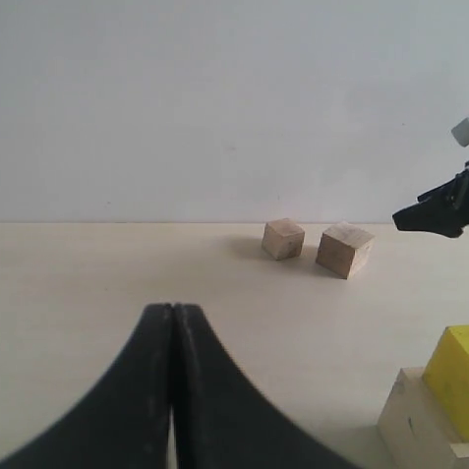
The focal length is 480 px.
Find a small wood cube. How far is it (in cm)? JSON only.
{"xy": [345, 245], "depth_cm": 62.7}
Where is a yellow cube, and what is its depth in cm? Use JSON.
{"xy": [456, 370], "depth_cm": 35.9}
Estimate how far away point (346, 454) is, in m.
0.428
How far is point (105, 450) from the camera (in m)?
0.061
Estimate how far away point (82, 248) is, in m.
0.668
